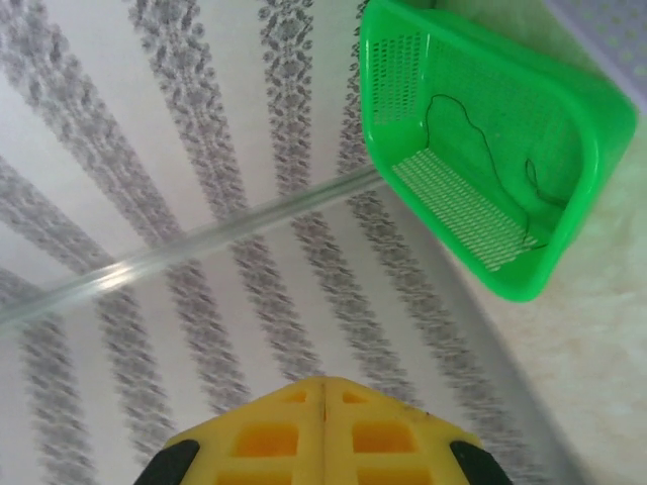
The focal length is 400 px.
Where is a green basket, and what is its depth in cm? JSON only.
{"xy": [499, 141], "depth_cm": 50.7}
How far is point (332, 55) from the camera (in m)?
0.556
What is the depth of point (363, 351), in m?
0.741
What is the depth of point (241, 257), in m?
0.803
